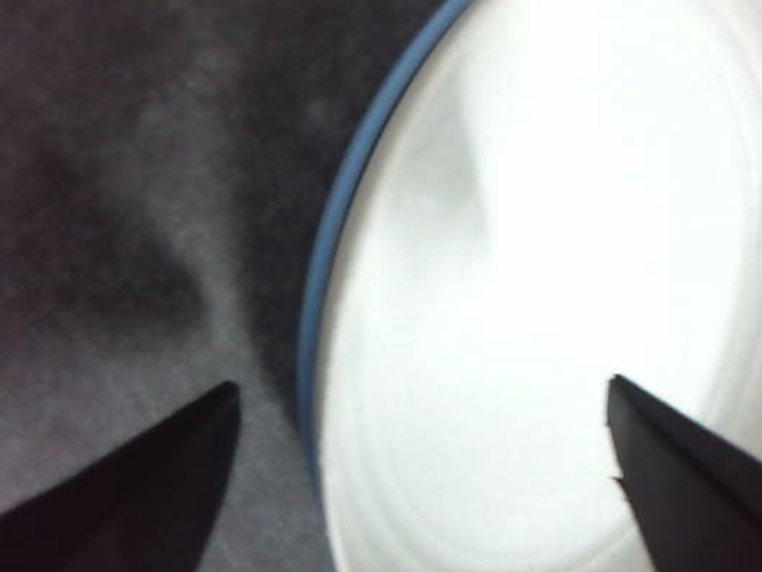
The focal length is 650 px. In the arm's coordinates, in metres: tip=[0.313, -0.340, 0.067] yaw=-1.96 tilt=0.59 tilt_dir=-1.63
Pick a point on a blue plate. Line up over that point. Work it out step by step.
Blue plate: pixel (332, 254)
Where the gripper would land: (366, 354)
Offset right in the image ≈ -0.009 m
Offset up in the image ≈ 0.024 m
Image right, in the arm's axes = (cos(yaw), sin(yaw)) = (cos(-1.96), sin(-1.96)) = (-0.379, -0.925)
Image up, in the arm's axes = (-sin(yaw), cos(yaw)) = (0.925, -0.379)
Move = offset right × image right + offset up × image up = -0.009 × (-0.379, -0.925) + 0.024 × (0.925, -0.379) = (0.026, -0.001) m
Target = tip + move = (0.313, -0.340) + (0.026, -0.001) = (0.339, -0.341) m
Distance to move = √(0.026² + (-0.001)²) = 0.026 m
Lined up to begin with (within 0.02 m)? 0.026 ≥ 0.02, so no
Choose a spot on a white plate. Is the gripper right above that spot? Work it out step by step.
White plate: pixel (602, 254)
Where the gripper would land: (366, 354)
Offset right in the image ≈ 0.077 m
Offset up in the image ≈ 0.014 m
Image right, in the arm's axes = (cos(yaw), sin(yaw)) = (cos(-1.96), sin(-1.96)) = (-0.379, -0.925)
Image up, in the arm's axes = (-sin(yaw), cos(yaw)) = (0.925, -0.379)
Move = offset right × image right + offset up × image up = 0.077 × (-0.379, -0.925) + 0.014 × (0.925, -0.379) = (-0.016, -0.077) m
Target = tip + move = (0.313, -0.340) + (-0.016, -0.077) = (0.297, -0.417) m
Distance to move = √((-0.016)² + (-0.077)²) = 0.079 m
Lined up (within 0.02 m)? 0.079 ≥ 0.02, so no
